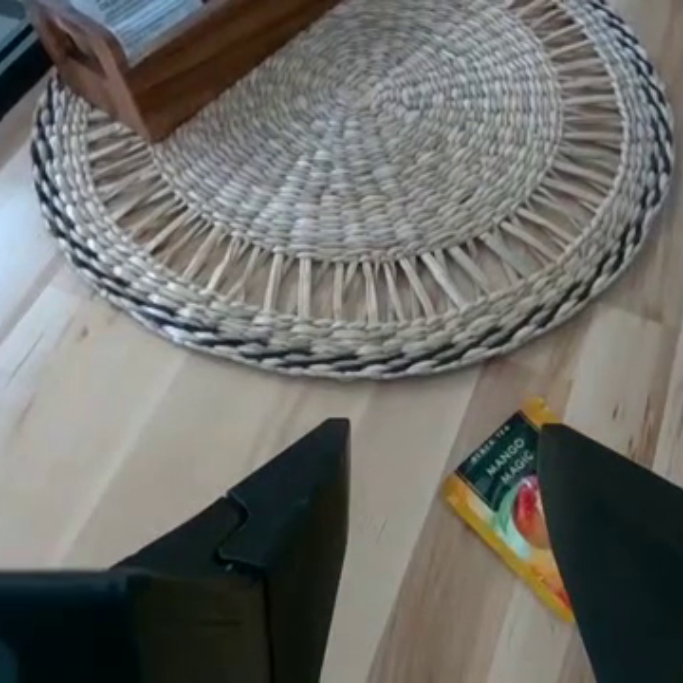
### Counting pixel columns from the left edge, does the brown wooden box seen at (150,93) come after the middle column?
no

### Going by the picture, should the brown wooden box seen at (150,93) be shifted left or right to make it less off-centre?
right

